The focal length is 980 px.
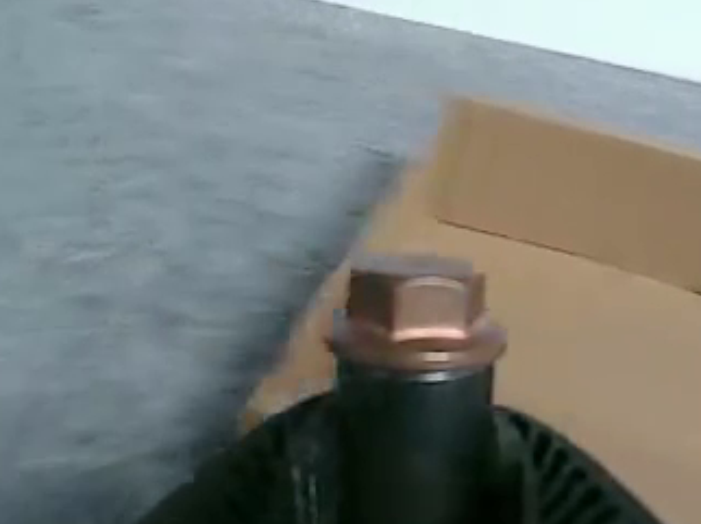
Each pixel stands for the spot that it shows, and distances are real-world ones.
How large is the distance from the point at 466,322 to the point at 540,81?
0.34 m

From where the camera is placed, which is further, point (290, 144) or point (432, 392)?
point (290, 144)

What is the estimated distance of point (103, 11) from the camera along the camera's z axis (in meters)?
0.44

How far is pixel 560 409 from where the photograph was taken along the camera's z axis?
27.3 cm

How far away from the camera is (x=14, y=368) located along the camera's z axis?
0.27 m

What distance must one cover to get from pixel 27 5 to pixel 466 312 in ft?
1.24

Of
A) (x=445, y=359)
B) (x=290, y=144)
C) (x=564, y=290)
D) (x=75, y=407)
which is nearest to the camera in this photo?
(x=445, y=359)

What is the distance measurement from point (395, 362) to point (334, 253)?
21.5 centimetres

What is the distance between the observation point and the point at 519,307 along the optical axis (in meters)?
0.31

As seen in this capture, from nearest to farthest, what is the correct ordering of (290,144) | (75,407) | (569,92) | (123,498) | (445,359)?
(445,359), (123,498), (75,407), (290,144), (569,92)

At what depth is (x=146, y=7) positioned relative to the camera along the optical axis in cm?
44.4

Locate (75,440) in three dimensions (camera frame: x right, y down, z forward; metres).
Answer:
(-0.068, 0.044, 0.255)

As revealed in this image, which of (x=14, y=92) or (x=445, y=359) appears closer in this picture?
(x=445, y=359)

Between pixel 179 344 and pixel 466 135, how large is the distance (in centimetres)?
11.1

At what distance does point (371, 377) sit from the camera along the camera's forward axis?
0.356 ft

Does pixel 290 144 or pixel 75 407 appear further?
pixel 290 144

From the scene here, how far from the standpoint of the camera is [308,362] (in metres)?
0.22

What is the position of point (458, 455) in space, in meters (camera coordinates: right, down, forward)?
(0.012, 0.022, 0.111)

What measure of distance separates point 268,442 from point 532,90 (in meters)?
0.33

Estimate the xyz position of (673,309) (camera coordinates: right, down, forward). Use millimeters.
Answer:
(105, 16, 310)

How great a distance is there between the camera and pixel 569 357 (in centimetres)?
29.0

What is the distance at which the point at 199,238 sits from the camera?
32.2 centimetres

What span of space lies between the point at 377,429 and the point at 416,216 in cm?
19.7
